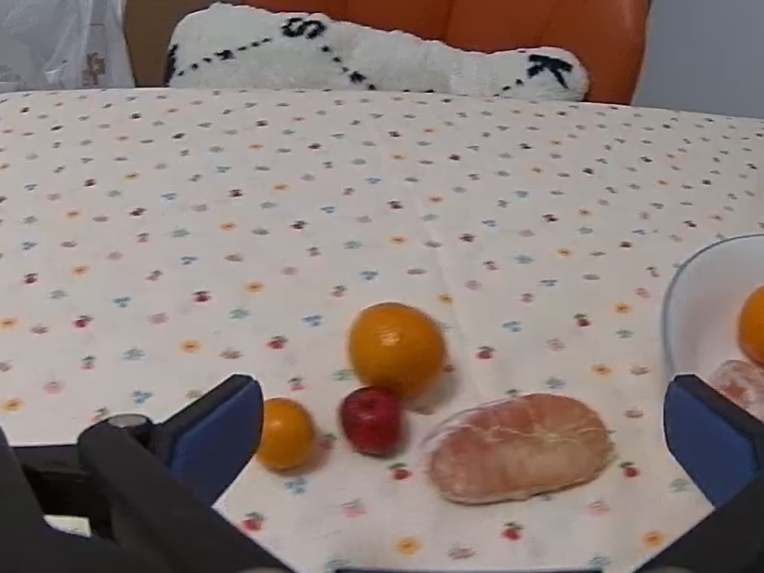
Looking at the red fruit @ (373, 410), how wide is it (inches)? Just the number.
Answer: 0.9
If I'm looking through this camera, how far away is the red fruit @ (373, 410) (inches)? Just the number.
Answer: 9.2
